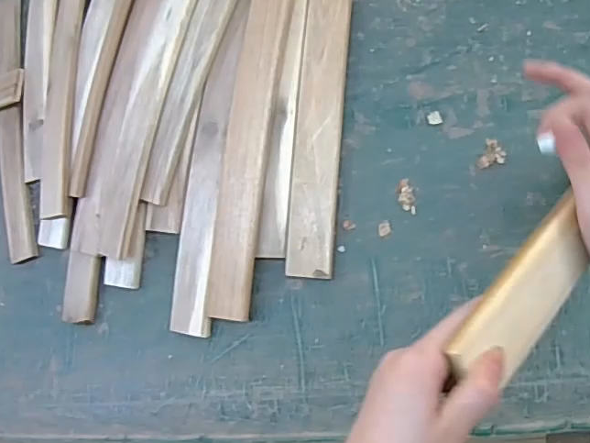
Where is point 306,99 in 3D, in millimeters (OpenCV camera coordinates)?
(9, -122, 556)

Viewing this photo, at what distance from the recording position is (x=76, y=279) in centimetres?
62.9

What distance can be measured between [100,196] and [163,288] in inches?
5.07

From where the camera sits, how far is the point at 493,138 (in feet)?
1.654

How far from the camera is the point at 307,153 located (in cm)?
55.0

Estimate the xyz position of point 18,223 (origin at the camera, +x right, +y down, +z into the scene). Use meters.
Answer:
(-0.363, -0.016, 0.679)

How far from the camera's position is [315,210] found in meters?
0.543

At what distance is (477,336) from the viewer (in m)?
0.260

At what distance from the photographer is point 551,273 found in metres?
0.289

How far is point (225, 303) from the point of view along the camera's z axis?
0.555 m

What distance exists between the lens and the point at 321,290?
1.784ft

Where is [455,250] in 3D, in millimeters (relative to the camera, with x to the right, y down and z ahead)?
(148, 25, 510)

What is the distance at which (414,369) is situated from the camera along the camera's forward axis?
254 mm
